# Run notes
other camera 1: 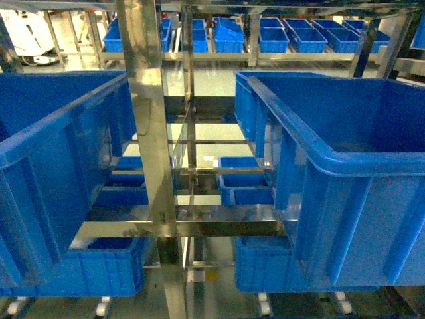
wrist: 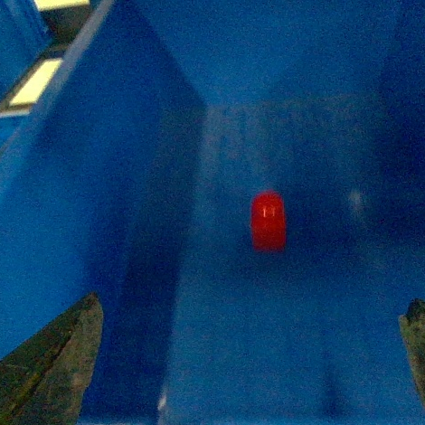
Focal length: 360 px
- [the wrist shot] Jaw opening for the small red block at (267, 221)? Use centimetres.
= 3.1
